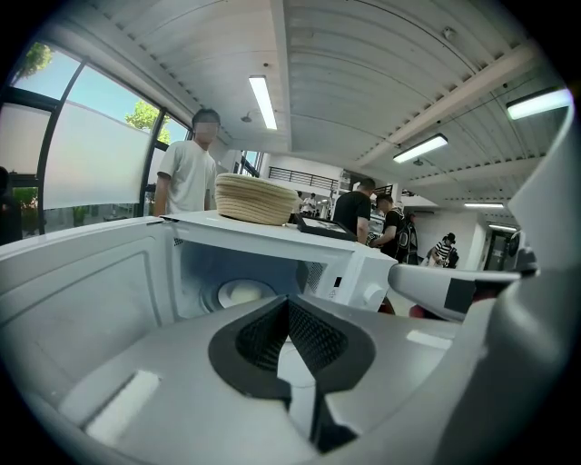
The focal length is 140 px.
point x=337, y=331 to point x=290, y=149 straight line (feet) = 12.4
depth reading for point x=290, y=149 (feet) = 10.4
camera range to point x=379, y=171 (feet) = 10.8
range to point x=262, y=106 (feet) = 5.0
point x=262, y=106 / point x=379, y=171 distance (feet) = 11.2
